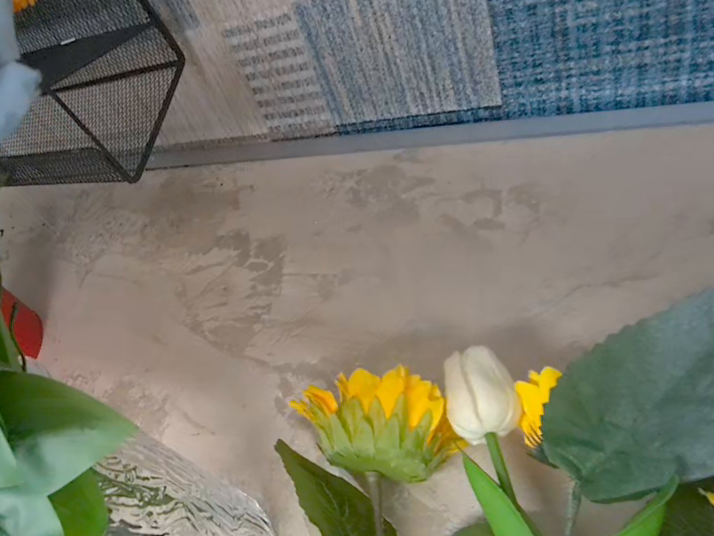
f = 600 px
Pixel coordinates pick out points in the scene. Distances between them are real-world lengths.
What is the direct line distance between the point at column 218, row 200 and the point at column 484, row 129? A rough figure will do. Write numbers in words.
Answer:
Twenty-two centimetres.
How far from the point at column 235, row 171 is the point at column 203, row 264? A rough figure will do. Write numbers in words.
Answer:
Ten centimetres.
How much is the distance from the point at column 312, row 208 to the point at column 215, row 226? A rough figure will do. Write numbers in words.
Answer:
Nine centimetres.
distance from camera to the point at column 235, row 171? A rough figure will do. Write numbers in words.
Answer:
Fifty-six centimetres.
